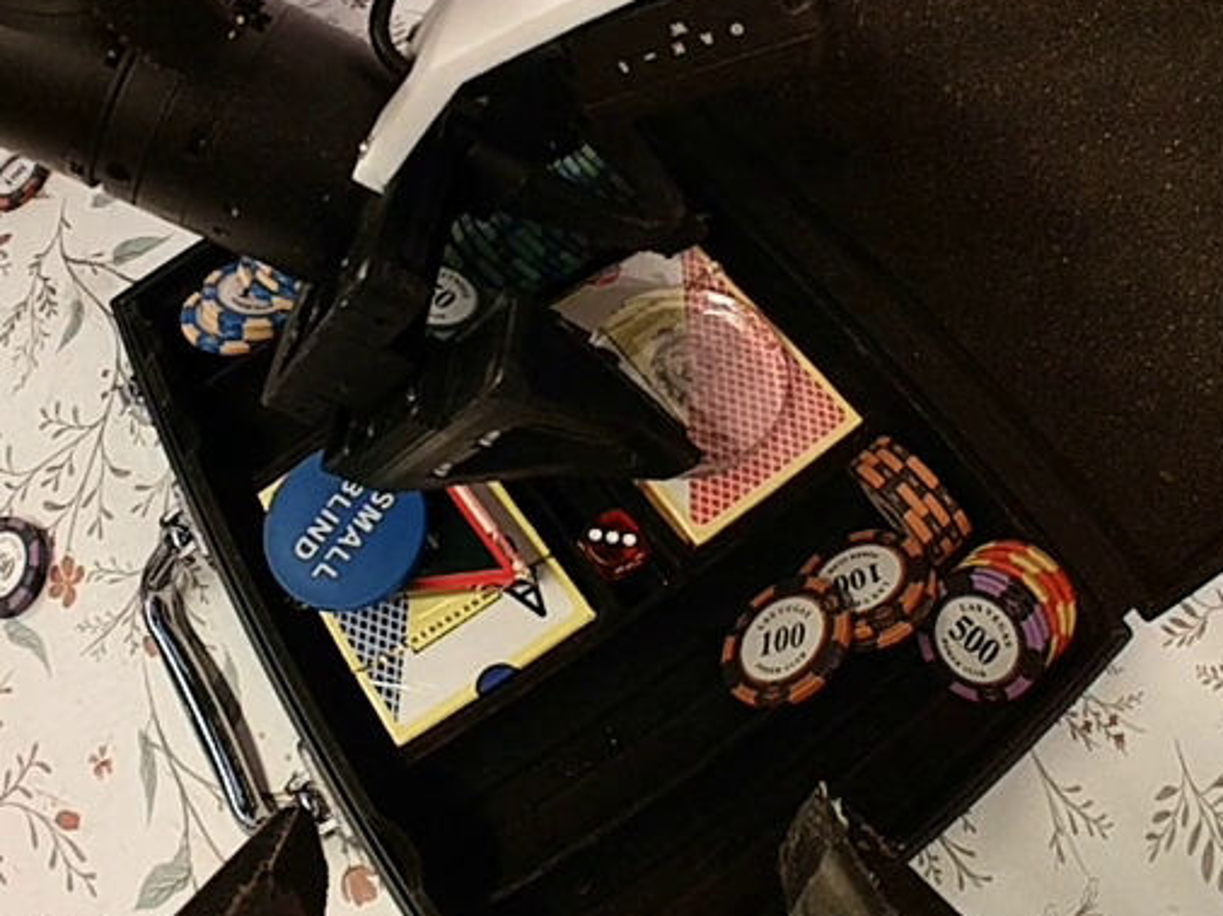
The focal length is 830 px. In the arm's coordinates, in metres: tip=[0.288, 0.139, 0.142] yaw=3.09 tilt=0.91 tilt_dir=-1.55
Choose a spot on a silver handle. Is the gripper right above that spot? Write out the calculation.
Silver handle: at (189, 665)
Going straight down, the gripper lands at: (598, 826)
Offset right in the picture: about -0.129 m
Offset up in the picture: about 0.045 m
Picture right, in the arm's axes = (cos(yaw), sin(yaw)) = (cos(3.09), sin(3.09)) = (-0.999, 0.052)
Picture up, in the arm's axes = (-sin(yaw), cos(yaw)) = (-0.052, -0.999)
Move = offset right * picture right + offset up * picture up = -0.129 * (-0.999, 0.052) + 0.045 * (-0.052, -0.999) = (0.127, -0.052) m
Goal = tip + move = (0.288, 0.139) + (0.127, -0.052) = (0.415, 0.087) m
Distance to move = sqrt(0.127^2 + (-0.052)^2) = 0.137 m
Lined up (within 0.02 m)? 0.137 >= 0.02, so no
